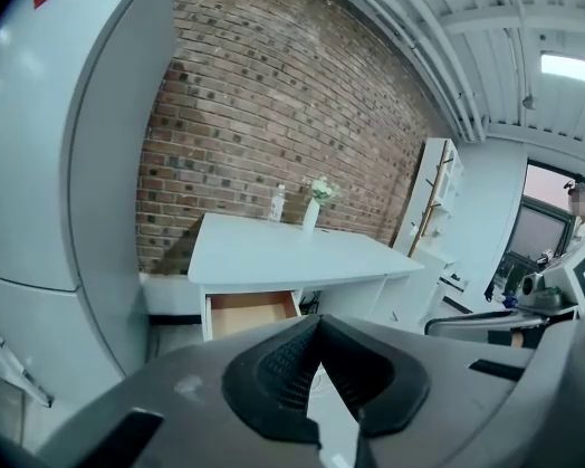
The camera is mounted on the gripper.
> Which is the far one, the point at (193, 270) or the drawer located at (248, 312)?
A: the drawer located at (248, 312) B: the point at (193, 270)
A
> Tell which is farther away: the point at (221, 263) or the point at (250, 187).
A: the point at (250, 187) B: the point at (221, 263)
A
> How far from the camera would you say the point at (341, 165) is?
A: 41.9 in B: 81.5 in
A
